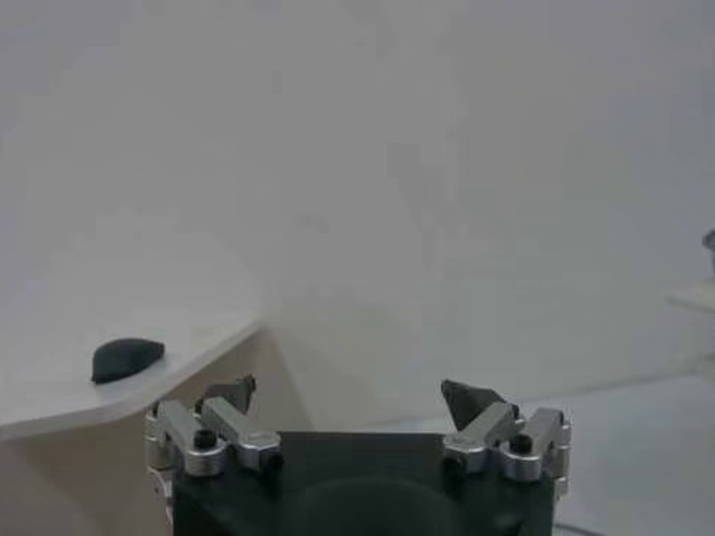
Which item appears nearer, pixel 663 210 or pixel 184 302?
pixel 663 210

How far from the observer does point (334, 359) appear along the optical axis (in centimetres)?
73.8

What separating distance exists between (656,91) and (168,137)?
0.671 metres

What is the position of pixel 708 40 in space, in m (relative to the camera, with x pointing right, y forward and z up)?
(0.429, 0.607, 0.279)

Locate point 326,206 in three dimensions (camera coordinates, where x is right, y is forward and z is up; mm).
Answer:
(-46, 699, 90)

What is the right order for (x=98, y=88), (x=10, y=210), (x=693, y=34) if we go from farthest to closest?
(x=10, y=210)
(x=98, y=88)
(x=693, y=34)

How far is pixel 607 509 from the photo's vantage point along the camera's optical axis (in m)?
0.445

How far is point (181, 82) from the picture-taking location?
69.4 cm

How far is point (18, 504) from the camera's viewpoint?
0.880 m

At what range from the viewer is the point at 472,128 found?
2.154ft

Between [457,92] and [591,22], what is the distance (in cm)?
18.0

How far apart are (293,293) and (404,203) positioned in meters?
0.214

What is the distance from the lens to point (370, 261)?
2.311 ft

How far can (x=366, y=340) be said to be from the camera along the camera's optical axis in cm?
72.6

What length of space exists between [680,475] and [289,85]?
2.111 ft

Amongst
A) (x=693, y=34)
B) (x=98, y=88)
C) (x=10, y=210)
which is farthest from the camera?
(x=10, y=210)

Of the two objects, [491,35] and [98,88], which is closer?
[491,35]

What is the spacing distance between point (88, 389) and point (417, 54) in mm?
584

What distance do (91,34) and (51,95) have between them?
0.378 ft

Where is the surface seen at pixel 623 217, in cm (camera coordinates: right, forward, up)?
(35.2, 65.1, 6.6)

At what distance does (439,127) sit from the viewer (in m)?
0.661

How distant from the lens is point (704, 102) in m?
0.618

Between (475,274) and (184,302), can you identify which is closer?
(475,274)
